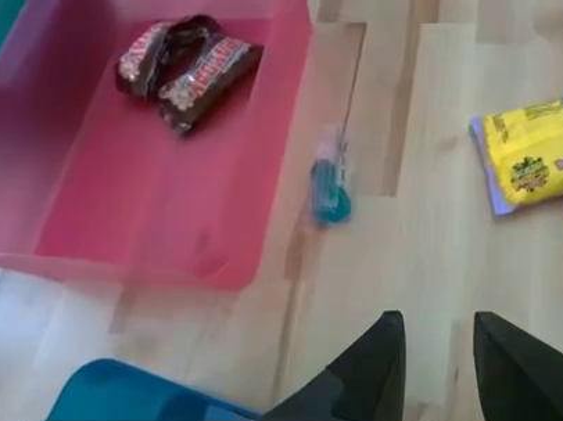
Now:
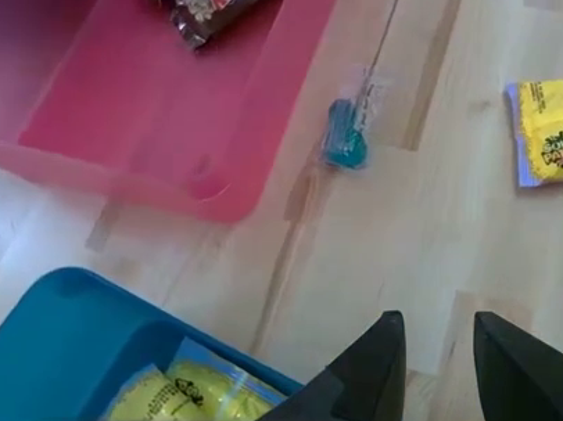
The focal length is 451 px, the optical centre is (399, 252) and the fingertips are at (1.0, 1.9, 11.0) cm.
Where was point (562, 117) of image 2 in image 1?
[525, 143]
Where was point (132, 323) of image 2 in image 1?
[159, 398]
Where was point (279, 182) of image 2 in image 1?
[274, 245]
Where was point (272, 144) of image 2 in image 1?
[263, 212]
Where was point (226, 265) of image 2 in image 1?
[237, 330]
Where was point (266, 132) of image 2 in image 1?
[256, 203]
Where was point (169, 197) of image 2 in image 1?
[177, 278]
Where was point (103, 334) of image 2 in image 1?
[135, 413]
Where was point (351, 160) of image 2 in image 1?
[338, 215]
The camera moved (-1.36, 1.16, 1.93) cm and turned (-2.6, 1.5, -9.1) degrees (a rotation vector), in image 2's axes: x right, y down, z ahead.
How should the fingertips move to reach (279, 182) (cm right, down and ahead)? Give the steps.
Match in image 1: (274, 245)
Lens distortion: small
Corrected for the turn = (274, 245) rotated by (2.6, -1.5, 9.1) degrees = (265, 204)
Shift in y = 204 − 182 = 22 px
Pixels from centre = 204 − 252 = -48 px
Depth = (focal length × move down − pixels from centre × move ahead) ÷ shift = (451 × 1.16 − (-48) × 1.93) ÷ 22 = (523.16 − (-92.64)) ÷ 22 = 615.8 ÷ 22 = 28.0 cm
Right of the camera = (x − centre x) × depth ÷ focal length = (279 − 399) × 28.0 ÷ 451 = -7.5 cm
Down from the camera = (y − centre y) × depth ÷ focal length = (182 − 252) × 28.0 ÷ 451 = -4.3 cm
Offset = (right, down, depth) − fingertips = (-7.5, -4.3, 28.0) − (1.0, 1.9, 11.0) = (-8.5, -6.2, 17.0) cm
Is that point where the fingertips would close? no
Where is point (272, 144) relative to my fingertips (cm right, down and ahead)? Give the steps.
Match in image 1: (263, 212)
Lens distortion: small
Corrected for the turn = (263, 212) rotated by (2.6, -1.5, 9.1) degrees = (259, 169)
Shift in y = 169 − 144 = 25 px
Pixels from centre = 169 − 252 = -83 px
Depth = (focal length × move down − pixels from centre × move ahead) ÷ shift = (451 × 1.16 − (-83) × 1.93) ÷ 25 = (523.16 − (-160.19)) ÷ 25 = 683.35 ÷ 25 = 27.3 cm
Right of the camera = (x − centre x) × depth ÷ focal length = (272 − 399) × 27.3 ÷ 451 = -7.7 cm
Down from the camera = (y − centre y) × depth ÷ focal length = (144 − 252) × 27.3 ÷ 451 = -6.5 cm
Offset = (right, down, depth) − fingertips = (-7.7, -6.5, 27.3) − (1.0, 1.9, 11.0) = (-8.7, -8.4, 16.3) cm
Is that point where the fingertips would close? no
